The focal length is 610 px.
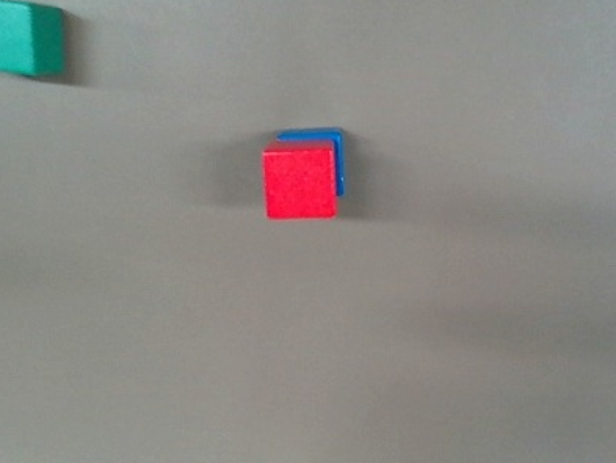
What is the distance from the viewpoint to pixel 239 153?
525 mm

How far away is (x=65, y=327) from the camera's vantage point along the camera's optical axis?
1.892 feet

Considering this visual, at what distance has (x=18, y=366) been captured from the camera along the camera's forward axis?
0.590 metres

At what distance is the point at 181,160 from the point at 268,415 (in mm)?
257

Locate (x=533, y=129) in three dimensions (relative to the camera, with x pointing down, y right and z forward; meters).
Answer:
(-0.085, 0.190, 0.506)

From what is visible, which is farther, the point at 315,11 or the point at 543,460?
the point at 543,460

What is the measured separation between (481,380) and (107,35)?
0.447 metres

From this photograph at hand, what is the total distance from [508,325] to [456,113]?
0.201 metres

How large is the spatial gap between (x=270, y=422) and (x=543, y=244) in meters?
0.312

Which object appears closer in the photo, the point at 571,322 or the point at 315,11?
the point at 315,11

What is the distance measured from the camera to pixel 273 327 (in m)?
0.565

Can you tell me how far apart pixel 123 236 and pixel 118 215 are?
0.061 ft

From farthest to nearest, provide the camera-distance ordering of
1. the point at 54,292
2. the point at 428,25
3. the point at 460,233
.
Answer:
the point at 54,292, the point at 460,233, the point at 428,25

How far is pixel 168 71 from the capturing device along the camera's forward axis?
1.677 feet

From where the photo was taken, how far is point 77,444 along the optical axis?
611mm

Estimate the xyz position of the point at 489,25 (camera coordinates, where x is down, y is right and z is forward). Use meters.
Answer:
(-0.162, 0.145, 0.488)

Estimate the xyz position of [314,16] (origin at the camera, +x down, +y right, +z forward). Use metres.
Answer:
(-0.168, 0.006, 0.494)

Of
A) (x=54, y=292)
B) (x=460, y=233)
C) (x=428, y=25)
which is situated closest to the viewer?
(x=428, y=25)

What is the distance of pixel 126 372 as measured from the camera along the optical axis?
0.586 metres

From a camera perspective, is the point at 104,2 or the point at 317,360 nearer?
the point at 104,2

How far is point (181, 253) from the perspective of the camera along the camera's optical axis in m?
0.551

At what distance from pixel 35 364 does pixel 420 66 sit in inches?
17.65

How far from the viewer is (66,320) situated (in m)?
0.574
